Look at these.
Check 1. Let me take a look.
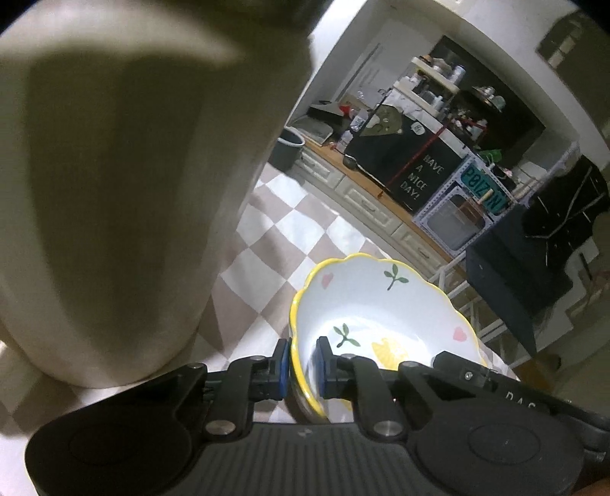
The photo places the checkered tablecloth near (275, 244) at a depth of 9.4 in.
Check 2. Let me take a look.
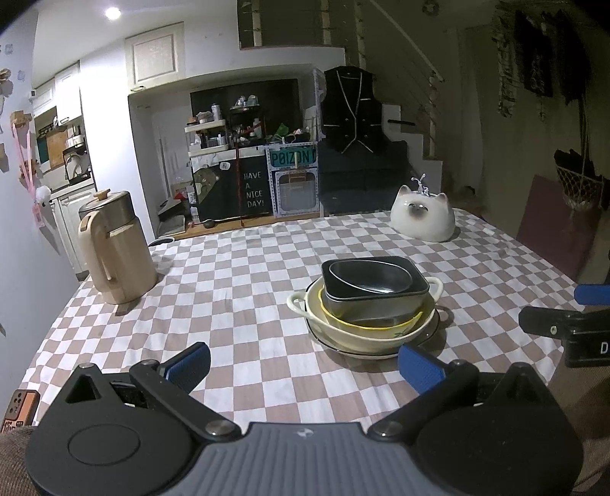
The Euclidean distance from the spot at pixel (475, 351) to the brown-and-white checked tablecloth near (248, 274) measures 17.4 in.
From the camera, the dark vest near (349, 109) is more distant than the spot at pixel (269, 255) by 47.4 in.
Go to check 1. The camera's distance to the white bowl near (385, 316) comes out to 8.1 in.
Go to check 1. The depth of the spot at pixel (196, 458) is 1.9 in.
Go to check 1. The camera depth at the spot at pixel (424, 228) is 67.1 in.
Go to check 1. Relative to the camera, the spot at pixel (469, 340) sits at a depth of 7.2 in.
